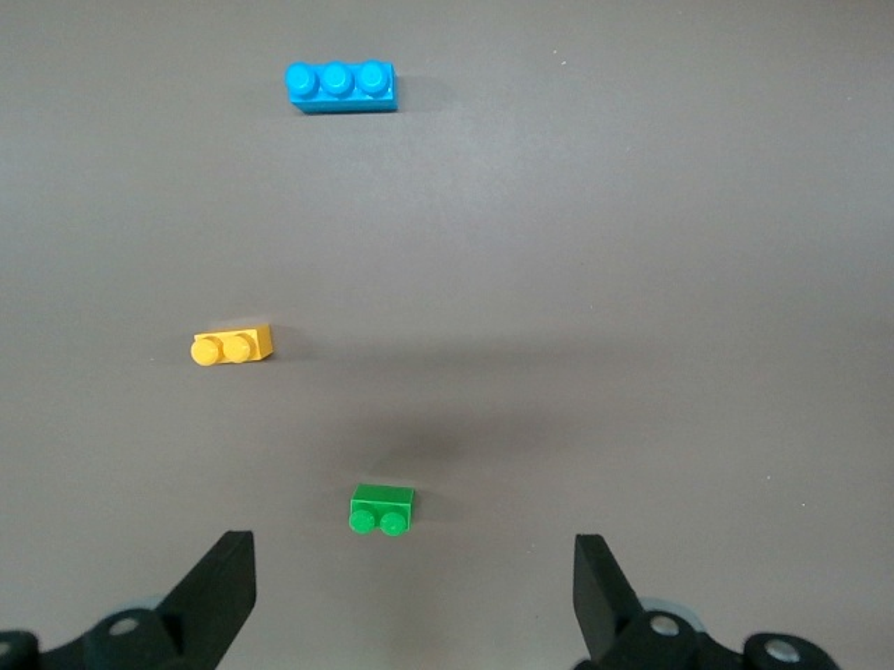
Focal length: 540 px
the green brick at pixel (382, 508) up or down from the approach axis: down
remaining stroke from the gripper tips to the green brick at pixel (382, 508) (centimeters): 38.4
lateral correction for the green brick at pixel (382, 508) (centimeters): left 6.2
